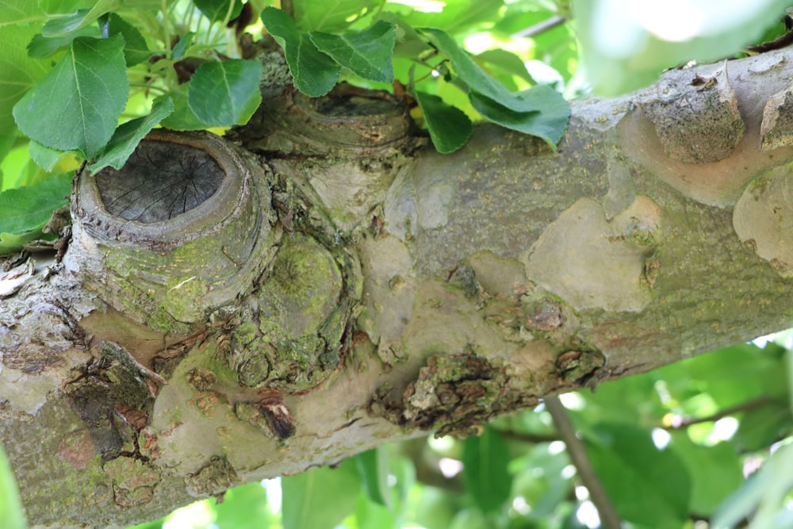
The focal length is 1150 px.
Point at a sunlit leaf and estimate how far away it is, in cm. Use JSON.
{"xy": [78, 98], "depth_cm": 51.3}
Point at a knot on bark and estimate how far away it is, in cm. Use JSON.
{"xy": [172, 229], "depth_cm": 48.8}
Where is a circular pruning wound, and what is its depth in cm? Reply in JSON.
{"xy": [159, 182], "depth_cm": 51.3}
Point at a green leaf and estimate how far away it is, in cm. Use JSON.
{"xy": [506, 102], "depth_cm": 55.2}
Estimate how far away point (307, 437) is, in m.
0.53
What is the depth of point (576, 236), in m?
0.53
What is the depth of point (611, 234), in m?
0.52
